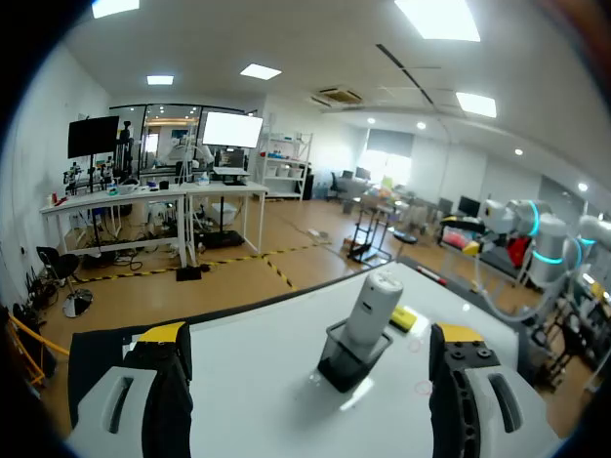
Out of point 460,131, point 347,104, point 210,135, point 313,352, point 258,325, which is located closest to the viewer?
point 313,352

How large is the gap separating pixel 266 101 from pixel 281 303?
499.1 centimetres

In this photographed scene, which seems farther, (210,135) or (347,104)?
(347,104)

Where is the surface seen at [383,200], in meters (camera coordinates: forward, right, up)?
(2.188, 0.864, 0.323)

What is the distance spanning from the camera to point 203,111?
4460 millimetres

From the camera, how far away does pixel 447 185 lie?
3.968 meters

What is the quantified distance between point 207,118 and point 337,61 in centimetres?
192.4

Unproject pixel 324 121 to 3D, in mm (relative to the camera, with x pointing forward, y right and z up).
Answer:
(5088, 493, 2935)

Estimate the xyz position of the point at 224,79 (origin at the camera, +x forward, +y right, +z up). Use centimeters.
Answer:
(319.0, -167.4, 307.8)

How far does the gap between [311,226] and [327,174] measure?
281.2 centimetres

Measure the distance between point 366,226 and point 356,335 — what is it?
371.2cm

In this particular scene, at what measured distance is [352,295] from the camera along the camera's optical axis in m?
0.510

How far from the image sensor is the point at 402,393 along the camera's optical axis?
240 mm

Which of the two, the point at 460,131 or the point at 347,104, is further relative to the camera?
the point at 347,104

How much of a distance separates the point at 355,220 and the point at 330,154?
7.667ft

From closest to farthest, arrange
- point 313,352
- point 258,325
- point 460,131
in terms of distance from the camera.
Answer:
point 313,352, point 258,325, point 460,131

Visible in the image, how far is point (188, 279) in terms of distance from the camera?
1.579m

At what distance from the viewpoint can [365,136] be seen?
5512mm

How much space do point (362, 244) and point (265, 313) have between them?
2.370m

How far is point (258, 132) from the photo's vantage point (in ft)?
6.724

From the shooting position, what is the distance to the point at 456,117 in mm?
2545

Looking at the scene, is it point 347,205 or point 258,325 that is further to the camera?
point 347,205

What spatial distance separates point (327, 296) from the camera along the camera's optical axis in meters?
0.493
